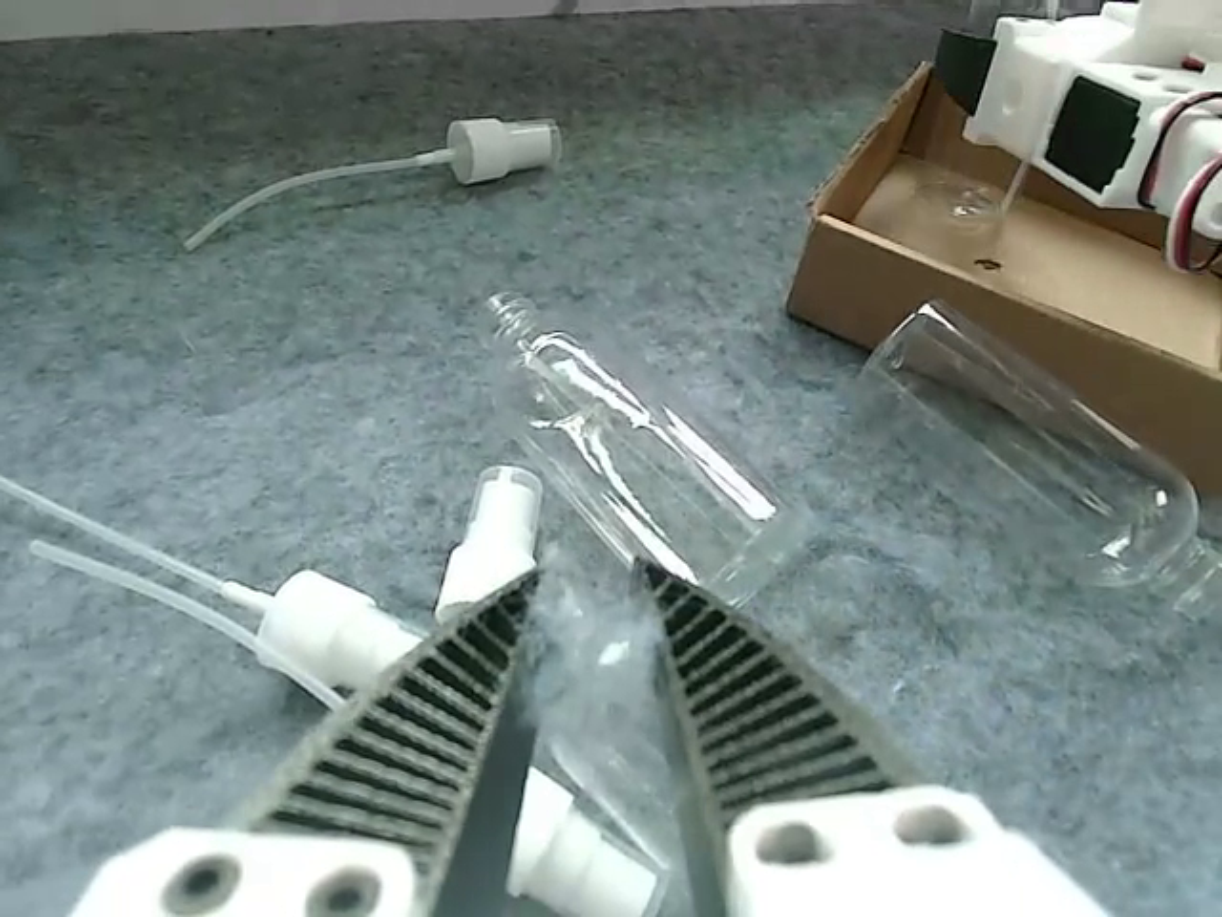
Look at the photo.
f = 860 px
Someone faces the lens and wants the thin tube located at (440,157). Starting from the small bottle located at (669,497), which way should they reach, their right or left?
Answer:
Right.
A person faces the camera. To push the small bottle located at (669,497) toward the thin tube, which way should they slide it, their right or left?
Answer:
Right.
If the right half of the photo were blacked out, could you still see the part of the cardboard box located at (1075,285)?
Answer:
No.
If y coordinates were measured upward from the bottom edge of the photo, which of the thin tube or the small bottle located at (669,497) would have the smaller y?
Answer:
The small bottle.
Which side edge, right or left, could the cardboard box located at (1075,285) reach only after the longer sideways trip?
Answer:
Left.
